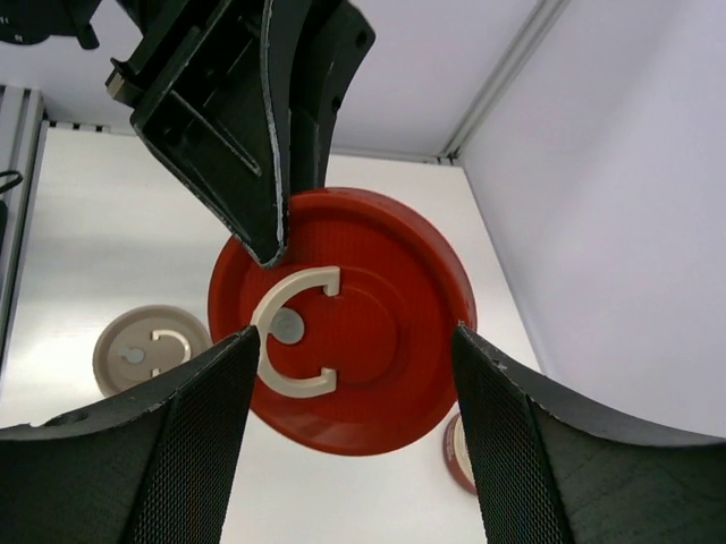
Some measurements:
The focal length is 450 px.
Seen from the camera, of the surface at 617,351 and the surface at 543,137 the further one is the surface at 543,137.
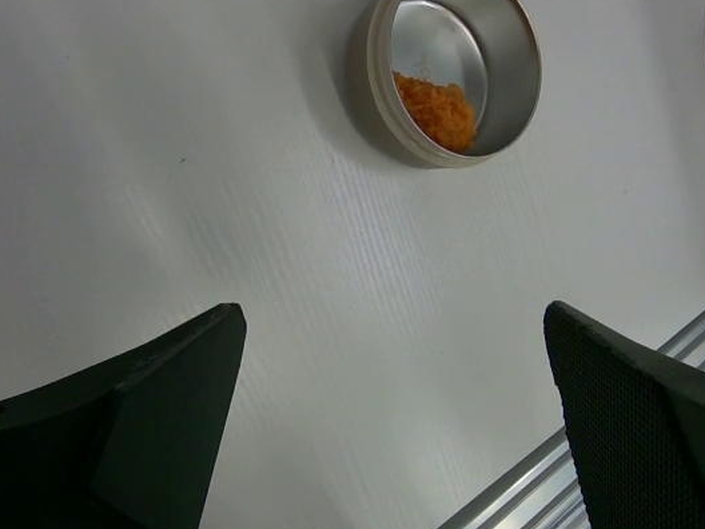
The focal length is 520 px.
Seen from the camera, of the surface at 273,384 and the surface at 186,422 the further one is the surface at 273,384.
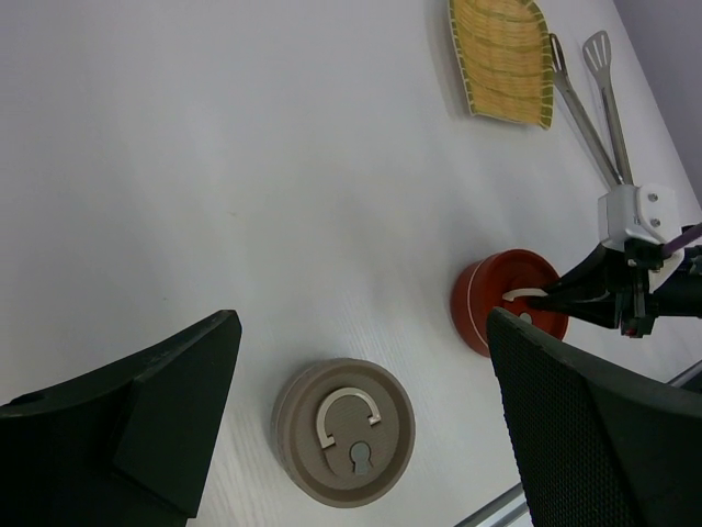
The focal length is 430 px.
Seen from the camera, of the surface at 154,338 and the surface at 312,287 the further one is the surface at 312,287.
